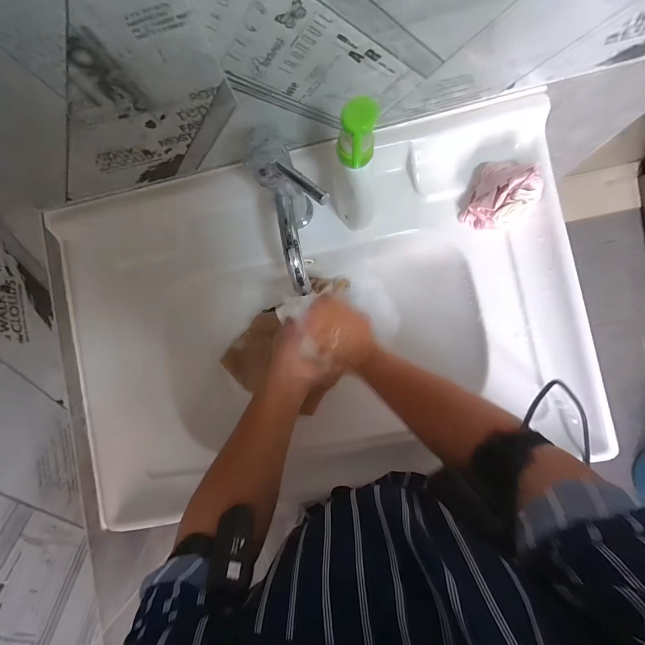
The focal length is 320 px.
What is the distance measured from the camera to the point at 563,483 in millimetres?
231

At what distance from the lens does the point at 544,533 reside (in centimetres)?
21.6

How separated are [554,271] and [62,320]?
2.271 ft

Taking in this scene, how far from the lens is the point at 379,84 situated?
1.151 feet

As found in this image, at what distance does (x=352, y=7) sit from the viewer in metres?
0.263

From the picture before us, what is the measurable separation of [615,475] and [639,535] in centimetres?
145.4

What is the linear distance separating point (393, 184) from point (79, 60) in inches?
14.81

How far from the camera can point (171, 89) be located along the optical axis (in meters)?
0.305

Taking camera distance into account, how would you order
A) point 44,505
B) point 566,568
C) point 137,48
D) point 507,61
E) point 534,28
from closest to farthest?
point 566,568, point 137,48, point 534,28, point 507,61, point 44,505

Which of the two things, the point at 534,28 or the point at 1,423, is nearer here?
the point at 534,28

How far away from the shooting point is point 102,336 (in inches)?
19.75

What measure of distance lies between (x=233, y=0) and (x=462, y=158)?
33.8cm

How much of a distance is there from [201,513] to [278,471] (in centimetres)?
9.2

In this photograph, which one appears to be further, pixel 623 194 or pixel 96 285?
pixel 623 194

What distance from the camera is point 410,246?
0.511 metres

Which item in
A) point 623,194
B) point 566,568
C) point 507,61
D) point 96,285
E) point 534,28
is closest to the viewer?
point 566,568

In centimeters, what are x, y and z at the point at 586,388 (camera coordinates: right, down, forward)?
(34.1, 8.5, 41.4)

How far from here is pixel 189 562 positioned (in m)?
0.289

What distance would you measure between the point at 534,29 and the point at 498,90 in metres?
0.081

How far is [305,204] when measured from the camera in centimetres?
47.2

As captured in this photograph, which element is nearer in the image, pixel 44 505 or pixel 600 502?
pixel 600 502

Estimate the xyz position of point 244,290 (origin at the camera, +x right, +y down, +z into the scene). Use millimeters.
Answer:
(-135, -56, 554)

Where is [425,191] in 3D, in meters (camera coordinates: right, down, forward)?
(0.151, -0.192, 0.471)
